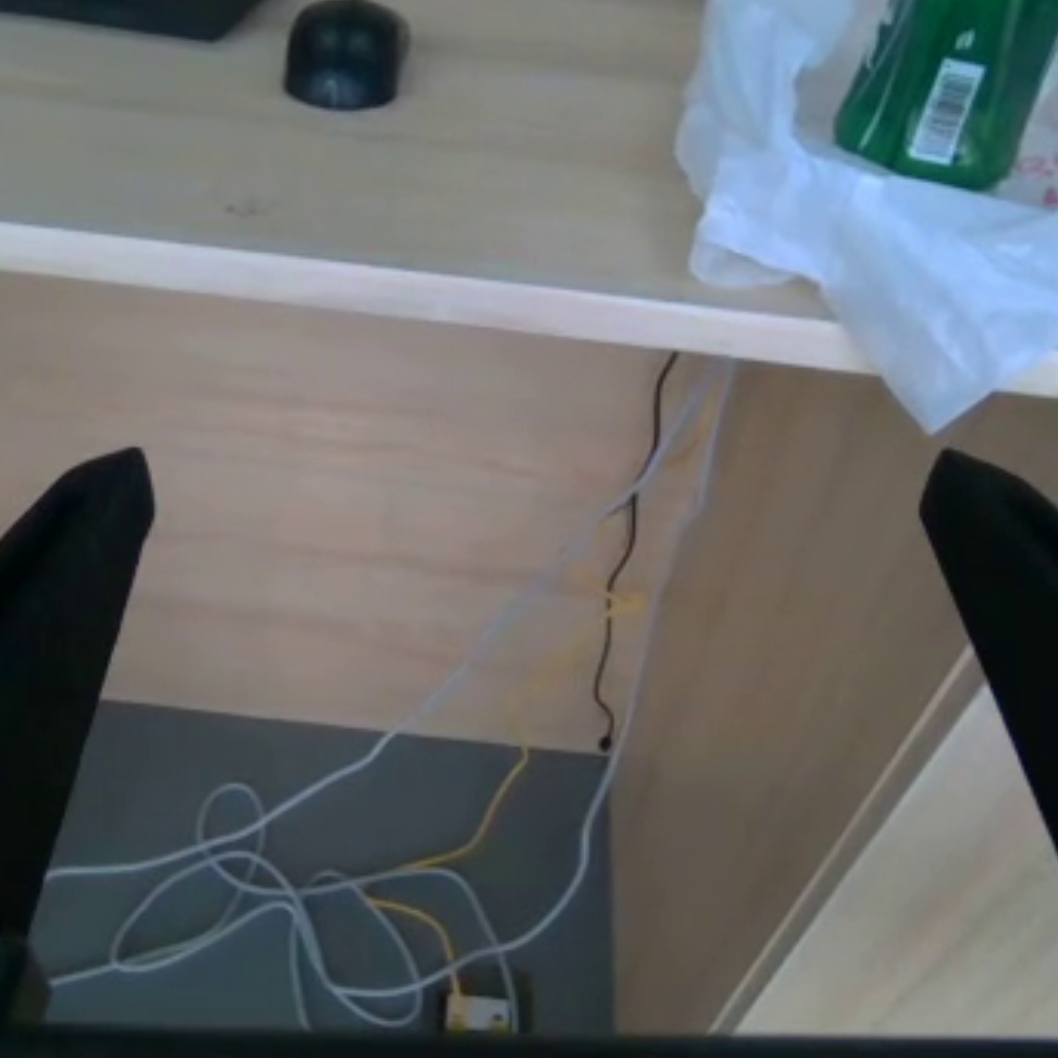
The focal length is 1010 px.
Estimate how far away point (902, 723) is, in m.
0.509
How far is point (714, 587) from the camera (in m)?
0.840
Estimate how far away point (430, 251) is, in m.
0.336
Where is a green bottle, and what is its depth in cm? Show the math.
Position in the image: (936, 112)
Edges: (885, 17), (1040, 78)
Size in the image = √((1040 − 885)² + (78 − 17)²) = 167 px
Actual size ≈ 5.8 cm
Distance = focal length × actual size ÷ size in the image = 1010 × 5.8 ÷ 167 = 35.1 cm
